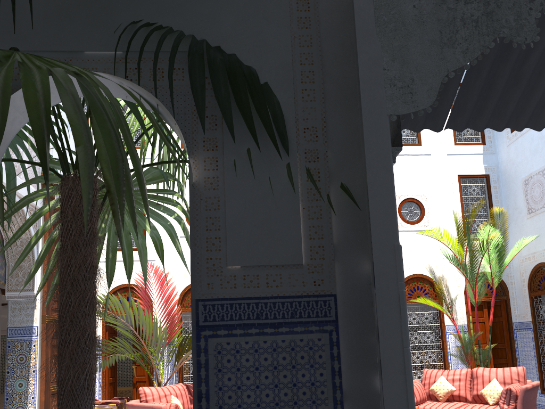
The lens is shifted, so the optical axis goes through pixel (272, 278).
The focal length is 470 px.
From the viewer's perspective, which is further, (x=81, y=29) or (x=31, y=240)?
(x=31, y=240)

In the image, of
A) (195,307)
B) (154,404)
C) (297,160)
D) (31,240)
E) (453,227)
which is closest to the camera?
(195,307)

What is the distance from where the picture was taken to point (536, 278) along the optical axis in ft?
19.7

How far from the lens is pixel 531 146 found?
236 inches

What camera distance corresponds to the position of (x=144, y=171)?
258 cm

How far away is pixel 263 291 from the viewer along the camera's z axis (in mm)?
1562

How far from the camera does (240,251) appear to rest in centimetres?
157

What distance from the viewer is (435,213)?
6.56 meters

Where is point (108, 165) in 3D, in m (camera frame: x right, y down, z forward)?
(-0.46, -0.32, 1.32)

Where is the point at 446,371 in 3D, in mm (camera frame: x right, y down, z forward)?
(1982, 1063, 5317)

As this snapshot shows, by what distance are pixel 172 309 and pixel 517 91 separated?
3.97 m

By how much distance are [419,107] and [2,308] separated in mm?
6568

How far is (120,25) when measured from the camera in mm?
1655

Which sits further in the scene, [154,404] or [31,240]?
[154,404]

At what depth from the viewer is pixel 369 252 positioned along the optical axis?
5.32ft

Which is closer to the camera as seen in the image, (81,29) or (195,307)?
(195,307)

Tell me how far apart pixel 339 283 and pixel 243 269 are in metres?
0.33

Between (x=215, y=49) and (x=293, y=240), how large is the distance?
733 millimetres

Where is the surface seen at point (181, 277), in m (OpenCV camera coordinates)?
(-1.21, -0.01, 6.17)

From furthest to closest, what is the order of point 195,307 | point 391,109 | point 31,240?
point 31,240, point 195,307, point 391,109

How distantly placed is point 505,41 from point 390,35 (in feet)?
1.20

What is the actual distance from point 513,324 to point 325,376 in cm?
579

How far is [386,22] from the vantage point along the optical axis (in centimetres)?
142
